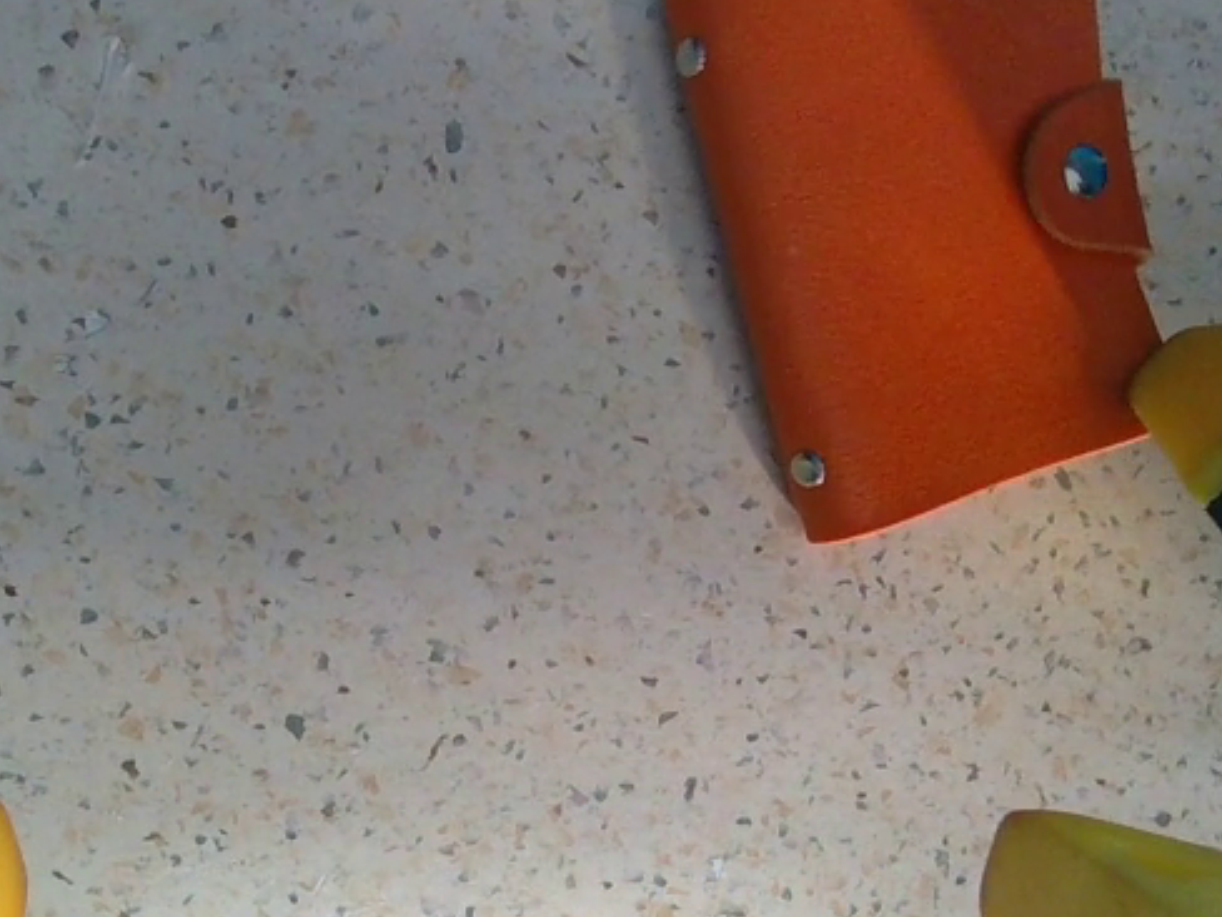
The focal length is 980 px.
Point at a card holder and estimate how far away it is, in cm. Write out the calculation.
Pixel: (905, 108)
Edges: (729, 259), (1129, 155)
Apparent size = √((1129 − 729)² + (259 − 155)²) = 413 px
Actual size ≈ 7.5 cm
Depth = focal length × actual size ÷ apparent size = 980 × 7.5 ÷ 413 = 17.8 cm
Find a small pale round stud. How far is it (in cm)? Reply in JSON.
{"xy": [805, 467], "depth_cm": 17.6}
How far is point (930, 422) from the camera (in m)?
0.172
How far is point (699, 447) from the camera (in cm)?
17.9
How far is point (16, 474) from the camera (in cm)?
15.8
